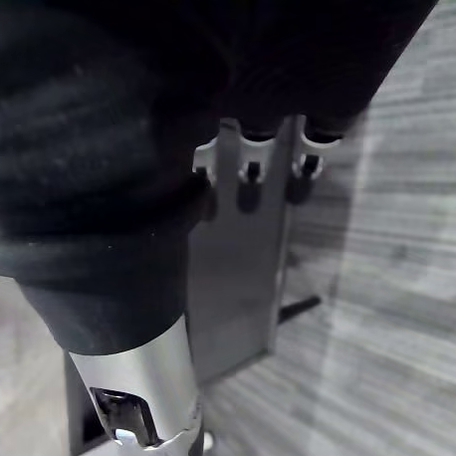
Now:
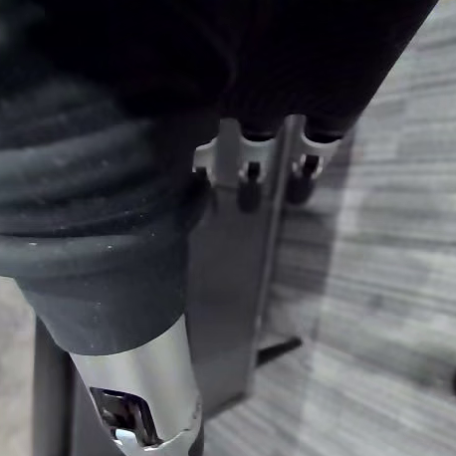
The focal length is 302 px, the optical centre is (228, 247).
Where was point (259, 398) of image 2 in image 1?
[278, 357]
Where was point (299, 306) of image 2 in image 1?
[317, 264]
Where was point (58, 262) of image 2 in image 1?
on the gripper
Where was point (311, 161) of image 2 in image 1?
on the gripper
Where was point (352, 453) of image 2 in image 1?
[375, 404]
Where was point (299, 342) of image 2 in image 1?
[318, 301]
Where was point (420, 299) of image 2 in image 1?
[447, 246]
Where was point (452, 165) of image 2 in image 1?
out of view
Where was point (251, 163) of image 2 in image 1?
on the gripper
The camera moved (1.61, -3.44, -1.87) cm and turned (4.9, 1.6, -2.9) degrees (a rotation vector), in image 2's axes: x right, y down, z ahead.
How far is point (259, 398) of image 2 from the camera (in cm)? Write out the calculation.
Match in image 1: (278, 357)
Lens distortion: small
Without the rotation = (278, 357) rotated by (-4.9, -1.6, 2.9) degrees = (265, 389)
Parallax in y = 389 - 398 = -9 px, too small to triangulate
Depth ~ 88.7 cm
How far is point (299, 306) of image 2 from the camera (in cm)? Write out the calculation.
Match in image 1: (317, 264)
Lens distortion: small
Without the rotation = (317, 264) rotated by (-4.9, -1.6, 2.9) degrees = (307, 294)
Parallax in y = 294 - 306 = -12 px
Pixels from centre = 294 - 247 = 47 px
Depth = (focal length * move down - pixels from centre * move ahead) / parallax = (302 * (-3.44) - 47 * (-1.87)) / (-12) = (-1038.88 - (-87.89)) / (-12) = -950.99 / (-12) = 79.2 cm
